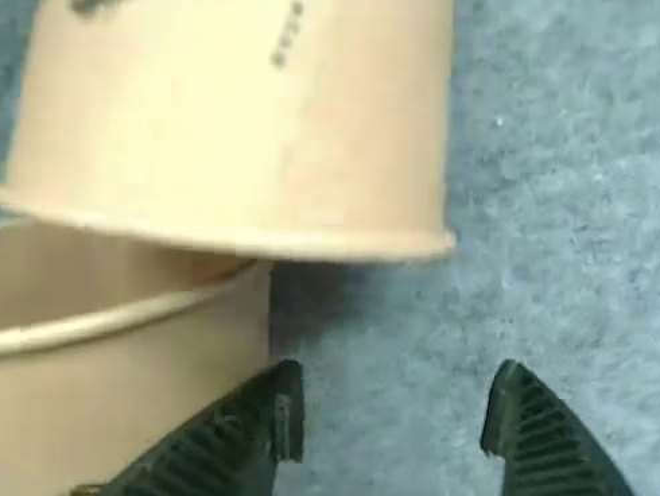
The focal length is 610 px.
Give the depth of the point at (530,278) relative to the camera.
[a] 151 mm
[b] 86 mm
[a]
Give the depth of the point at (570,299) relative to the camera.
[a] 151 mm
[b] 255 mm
[a]
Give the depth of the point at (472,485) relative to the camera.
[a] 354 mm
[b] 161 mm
[b]
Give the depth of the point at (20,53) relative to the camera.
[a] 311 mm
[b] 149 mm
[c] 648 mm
[b]
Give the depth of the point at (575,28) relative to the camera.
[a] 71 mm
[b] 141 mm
[b]
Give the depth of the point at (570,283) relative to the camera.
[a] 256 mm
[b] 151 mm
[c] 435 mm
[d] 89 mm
[b]
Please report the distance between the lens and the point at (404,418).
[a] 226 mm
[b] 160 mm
[b]
